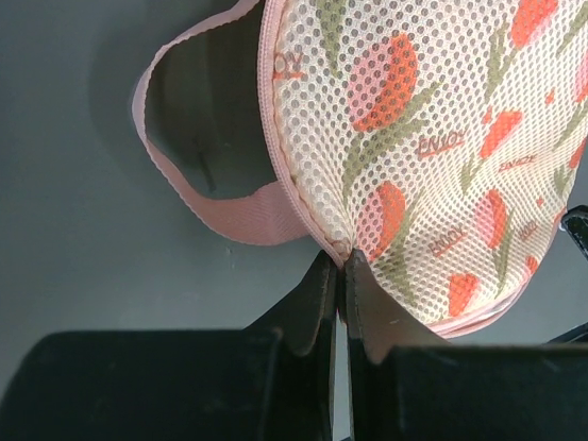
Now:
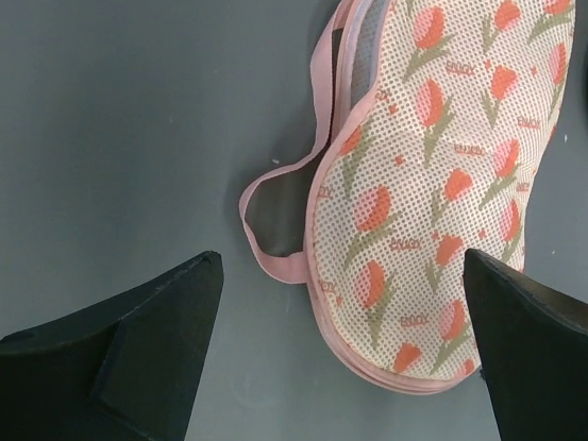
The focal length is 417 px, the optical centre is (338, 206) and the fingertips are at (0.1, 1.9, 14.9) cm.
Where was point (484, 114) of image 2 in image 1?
out of view
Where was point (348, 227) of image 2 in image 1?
[340, 130]
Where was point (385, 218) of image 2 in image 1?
[408, 101]
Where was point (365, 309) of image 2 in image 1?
[374, 261]
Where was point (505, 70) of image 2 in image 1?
out of view
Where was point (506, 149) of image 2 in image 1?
out of view
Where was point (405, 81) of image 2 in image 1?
out of view
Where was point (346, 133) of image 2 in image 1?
out of view
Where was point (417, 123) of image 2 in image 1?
out of view
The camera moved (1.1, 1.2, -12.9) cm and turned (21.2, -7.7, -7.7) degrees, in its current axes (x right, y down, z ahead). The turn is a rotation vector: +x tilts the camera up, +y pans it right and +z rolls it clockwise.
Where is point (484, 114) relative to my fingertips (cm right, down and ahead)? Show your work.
In image 1: out of view, so can't triangulate
Estimated depth ~ 27.4 cm
Right of the camera = (x - centre x) * depth / focal length = (484 - 338) * 27.4 / 417 = 9.6 cm
Down from the camera = (y - centre y) * depth / focal length = (114 - 206) * 27.4 / 417 = -6.0 cm
From the fingertips = (right, down, depth) - fingertips = (9.6, -6.0, 27.4) - (0.1, 1.9, 14.9) = (9.5, -7.9, 12.5) cm
If I closed now, would that point be between the fingertips? no
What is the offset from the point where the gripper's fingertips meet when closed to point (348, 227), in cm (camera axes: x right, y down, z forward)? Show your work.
In image 1: (340, 130)
Lens distortion: small
Without the rotation = (340, 130) rotated by (-21.2, 7.7, 7.7) degrees = (397, 291)
Disparity in y = 291 - 227 = 64 px
Pixels from centre = 291 - 206 = 85 px
Depth = (focal length * move down - pixels from centre * move ahead) / disparity = (417 * 1.2 - 85 * (-12.9)) / 64 = (500.4 - (-1096.5)) / 64 = 1596.9 / 64 = 25.0 cm
Right of the camera = (x - centre x) * depth / focal length = (348 - 338) * 25.0 / 417 = 0.6 cm
Down from the camera = (y - centre y) * depth / focal length = (227 - 206) * 25.0 / 417 = 1.3 cm
From the fingertips = (right, down, depth) - fingertips = (0.6, 1.3, 25.0) - (0.1, 1.9, 14.9) = (0.5, -0.6, 10.1) cm
If I closed now, would that point be between the fingertips? no
